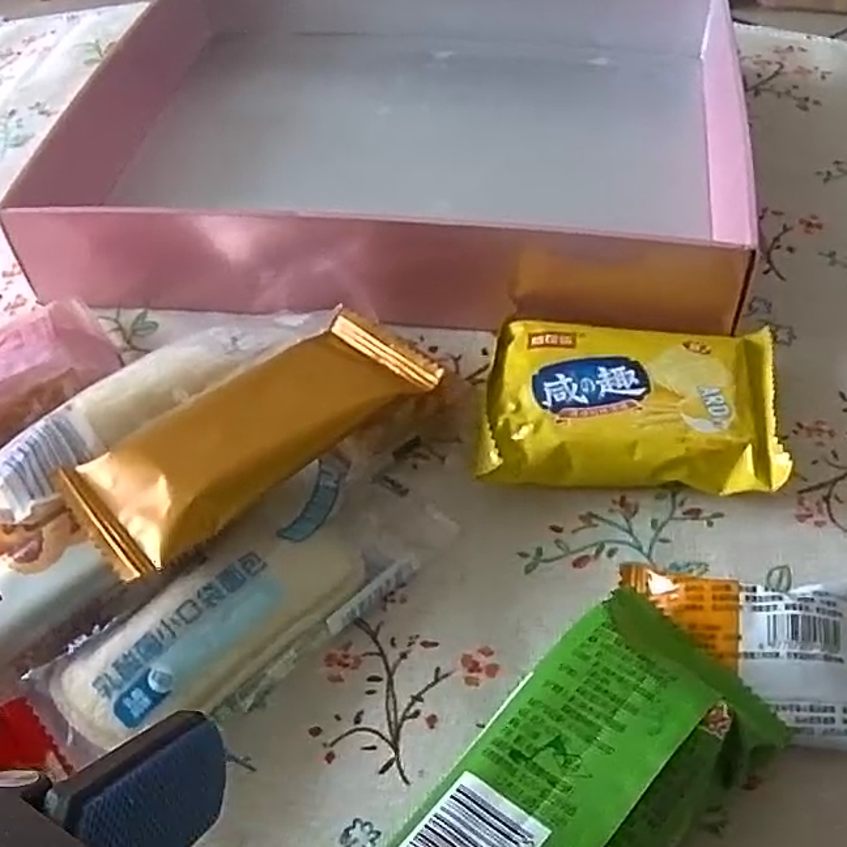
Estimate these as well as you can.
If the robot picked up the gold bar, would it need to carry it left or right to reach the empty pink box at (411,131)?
right
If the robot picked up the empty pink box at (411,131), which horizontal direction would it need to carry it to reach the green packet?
right
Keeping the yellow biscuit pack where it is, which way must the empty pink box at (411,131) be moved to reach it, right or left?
right
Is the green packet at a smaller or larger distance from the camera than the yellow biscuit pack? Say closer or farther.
closer
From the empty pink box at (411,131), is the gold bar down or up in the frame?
down
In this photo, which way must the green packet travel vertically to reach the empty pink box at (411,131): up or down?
up
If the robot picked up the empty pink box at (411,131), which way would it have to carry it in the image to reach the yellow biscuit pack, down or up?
down
